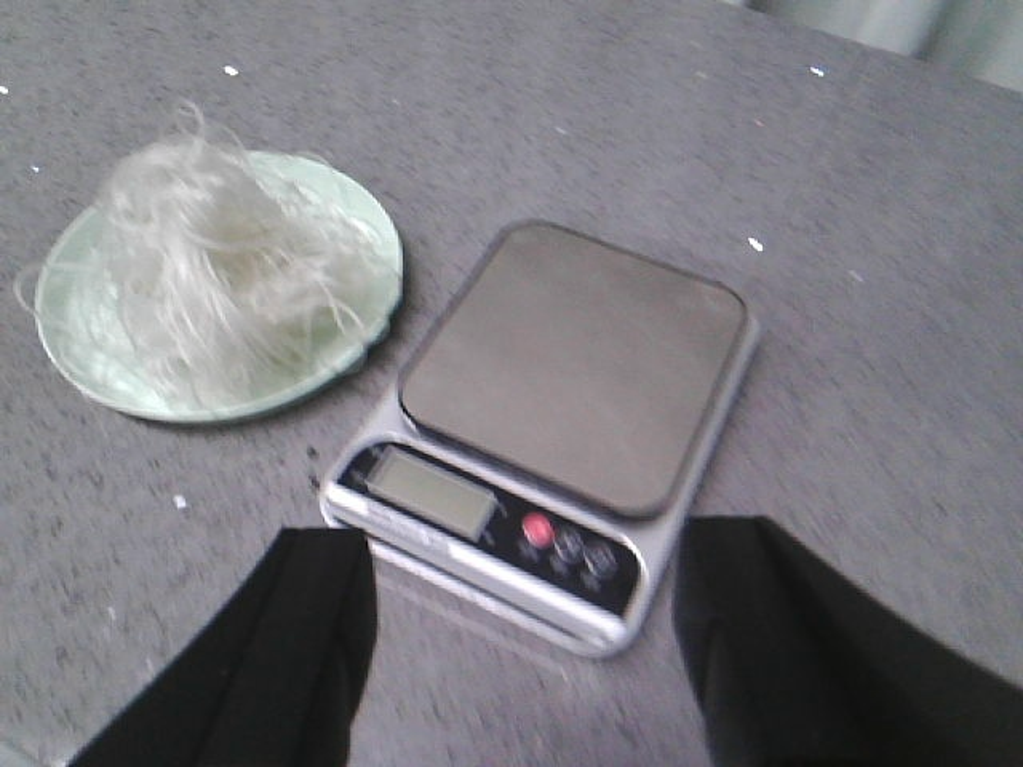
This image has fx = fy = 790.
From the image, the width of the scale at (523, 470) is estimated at 5.6 inches.
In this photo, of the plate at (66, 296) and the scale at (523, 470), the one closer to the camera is the scale.
